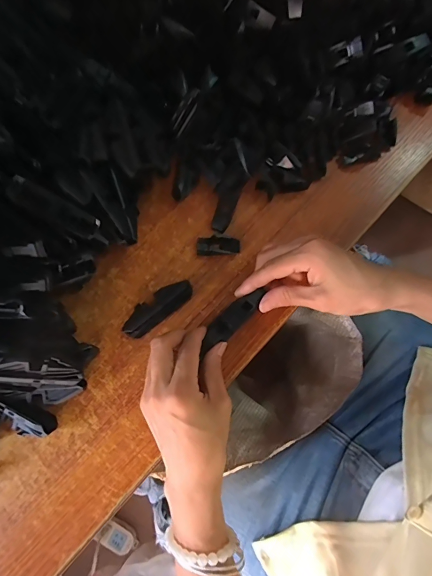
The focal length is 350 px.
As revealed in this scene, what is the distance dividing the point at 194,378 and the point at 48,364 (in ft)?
0.388

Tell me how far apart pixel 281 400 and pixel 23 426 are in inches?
12.52

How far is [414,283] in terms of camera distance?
28.1cm

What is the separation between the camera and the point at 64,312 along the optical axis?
12.73 inches

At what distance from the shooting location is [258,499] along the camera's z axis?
0.388 meters

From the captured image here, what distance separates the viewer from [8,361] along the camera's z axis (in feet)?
0.887

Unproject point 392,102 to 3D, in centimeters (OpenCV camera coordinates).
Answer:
(19.6, -20.6, 38.7)

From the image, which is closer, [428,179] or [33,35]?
[33,35]

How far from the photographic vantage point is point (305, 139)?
1.205ft

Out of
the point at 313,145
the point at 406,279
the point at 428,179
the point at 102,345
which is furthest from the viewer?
the point at 428,179

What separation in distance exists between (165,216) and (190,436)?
0.211m

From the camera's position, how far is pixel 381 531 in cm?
29.6

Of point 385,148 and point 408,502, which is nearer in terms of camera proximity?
point 408,502

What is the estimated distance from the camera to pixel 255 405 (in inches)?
18.91

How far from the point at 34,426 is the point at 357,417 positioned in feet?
1.102

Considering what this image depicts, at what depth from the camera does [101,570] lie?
706 mm

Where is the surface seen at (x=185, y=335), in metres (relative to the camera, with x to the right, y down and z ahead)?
(-0.027, 0.041, 0.305)

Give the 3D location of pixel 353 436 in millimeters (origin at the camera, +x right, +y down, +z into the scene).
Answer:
(155, 166, 392)

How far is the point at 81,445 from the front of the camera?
306mm

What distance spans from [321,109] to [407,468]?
35.3 cm

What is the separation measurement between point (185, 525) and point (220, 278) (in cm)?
20.7

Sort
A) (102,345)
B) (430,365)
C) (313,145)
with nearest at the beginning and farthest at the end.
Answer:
(102,345), (313,145), (430,365)

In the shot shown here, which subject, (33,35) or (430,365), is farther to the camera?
(430,365)
